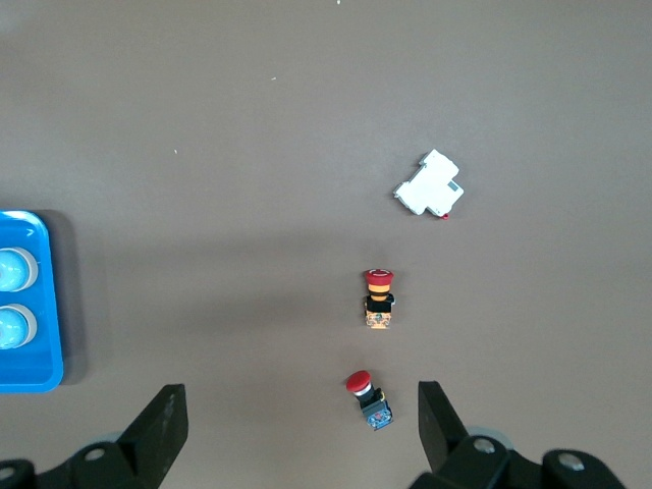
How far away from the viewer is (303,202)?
546 mm

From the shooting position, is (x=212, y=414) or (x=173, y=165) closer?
(x=173, y=165)

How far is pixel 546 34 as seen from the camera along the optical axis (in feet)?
1.659

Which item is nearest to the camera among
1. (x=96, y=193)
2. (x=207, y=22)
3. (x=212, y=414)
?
(x=207, y=22)

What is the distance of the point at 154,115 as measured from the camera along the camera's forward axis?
1.762 ft

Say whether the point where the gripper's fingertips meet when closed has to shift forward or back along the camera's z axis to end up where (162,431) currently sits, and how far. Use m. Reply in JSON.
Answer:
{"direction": "back", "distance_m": 0.037}

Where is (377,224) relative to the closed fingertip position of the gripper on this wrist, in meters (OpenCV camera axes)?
(0.079, -0.089, 0.383)

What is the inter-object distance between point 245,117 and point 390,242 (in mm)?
263

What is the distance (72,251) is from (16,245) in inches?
3.15

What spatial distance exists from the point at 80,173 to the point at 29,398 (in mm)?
358

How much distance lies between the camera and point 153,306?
1.881 ft

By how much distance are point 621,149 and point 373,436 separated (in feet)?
1.747

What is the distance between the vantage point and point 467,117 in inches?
20.61

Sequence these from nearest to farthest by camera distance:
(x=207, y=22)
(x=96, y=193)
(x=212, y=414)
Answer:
(x=207, y=22) → (x=96, y=193) → (x=212, y=414)

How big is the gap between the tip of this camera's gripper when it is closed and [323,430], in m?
0.481

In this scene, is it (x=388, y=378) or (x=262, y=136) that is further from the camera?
(x=388, y=378)

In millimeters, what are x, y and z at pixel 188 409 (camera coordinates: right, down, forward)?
(-211, 247, 594)

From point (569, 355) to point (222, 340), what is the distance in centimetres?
50.3

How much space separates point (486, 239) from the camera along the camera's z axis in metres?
0.545

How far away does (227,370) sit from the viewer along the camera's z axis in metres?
0.583

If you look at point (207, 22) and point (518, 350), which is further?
point (518, 350)

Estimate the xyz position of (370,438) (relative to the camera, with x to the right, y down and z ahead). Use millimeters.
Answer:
(63, 290, 591)

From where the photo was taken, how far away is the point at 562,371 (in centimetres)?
56.6

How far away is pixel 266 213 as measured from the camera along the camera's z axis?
0.550 metres

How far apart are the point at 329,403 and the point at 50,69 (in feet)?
2.009

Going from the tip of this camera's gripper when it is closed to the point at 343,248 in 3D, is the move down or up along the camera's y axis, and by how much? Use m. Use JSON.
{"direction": "up", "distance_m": 0.057}

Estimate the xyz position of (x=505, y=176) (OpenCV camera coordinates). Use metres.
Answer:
(0.241, -0.094, 0.532)
